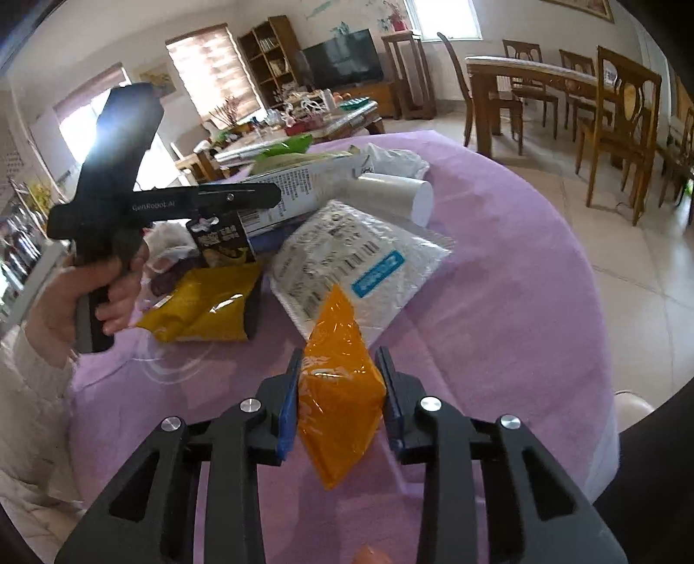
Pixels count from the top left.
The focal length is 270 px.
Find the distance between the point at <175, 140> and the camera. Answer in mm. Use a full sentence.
From the viewpoint of this photo, the point at <175, 140> is 2598 millimeters away.
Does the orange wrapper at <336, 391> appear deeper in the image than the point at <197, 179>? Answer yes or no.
No.
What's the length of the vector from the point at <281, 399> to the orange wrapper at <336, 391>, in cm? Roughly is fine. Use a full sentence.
Going straight from the point at <281, 399> to the orange wrapper at <336, 391> covers 2 centimeters.
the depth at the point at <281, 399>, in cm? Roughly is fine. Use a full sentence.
The point at <281, 399> is at a depth of 8 centimeters.
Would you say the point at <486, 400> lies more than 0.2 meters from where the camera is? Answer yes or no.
No.
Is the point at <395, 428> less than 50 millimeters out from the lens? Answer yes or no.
No.
